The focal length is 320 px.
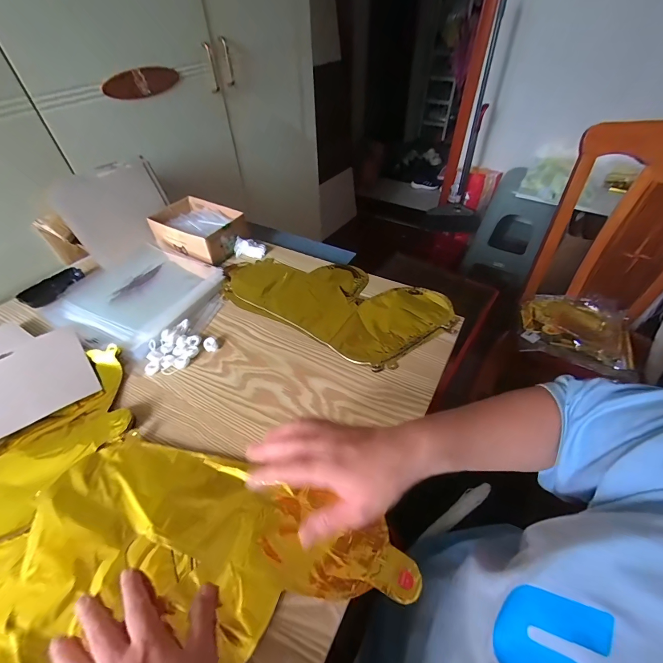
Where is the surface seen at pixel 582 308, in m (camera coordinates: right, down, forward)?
(0.748, -0.068, 0.954)

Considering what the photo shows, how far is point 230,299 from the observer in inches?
24.44

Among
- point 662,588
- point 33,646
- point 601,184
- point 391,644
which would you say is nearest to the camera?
point 662,588

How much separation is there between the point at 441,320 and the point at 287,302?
0.281m

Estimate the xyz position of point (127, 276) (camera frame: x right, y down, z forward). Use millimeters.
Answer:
(-408, -109, 640)

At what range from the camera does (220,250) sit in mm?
696

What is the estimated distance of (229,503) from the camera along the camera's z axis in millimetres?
369

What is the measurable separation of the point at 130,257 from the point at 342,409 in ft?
1.880

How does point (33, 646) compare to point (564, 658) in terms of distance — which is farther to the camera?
point (33, 646)

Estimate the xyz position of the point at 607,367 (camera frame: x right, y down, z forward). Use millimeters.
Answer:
(709, 93, 822)

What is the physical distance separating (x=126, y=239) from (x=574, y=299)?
1.214m

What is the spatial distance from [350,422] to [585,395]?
10.37 inches

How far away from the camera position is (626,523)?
0.208 meters

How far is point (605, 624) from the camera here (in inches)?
7.06

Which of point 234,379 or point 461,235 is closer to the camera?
point 234,379

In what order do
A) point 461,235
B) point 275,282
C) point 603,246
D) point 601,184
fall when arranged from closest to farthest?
1. point 275,282
2. point 603,246
3. point 601,184
4. point 461,235

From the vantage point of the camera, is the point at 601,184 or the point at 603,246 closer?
the point at 603,246

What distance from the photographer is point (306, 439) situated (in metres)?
0.303

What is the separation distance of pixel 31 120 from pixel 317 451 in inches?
32.22

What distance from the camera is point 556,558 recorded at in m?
0.214

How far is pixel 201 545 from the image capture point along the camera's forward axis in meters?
0.342

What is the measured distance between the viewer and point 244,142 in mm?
1073

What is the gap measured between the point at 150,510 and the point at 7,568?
0.463 feet
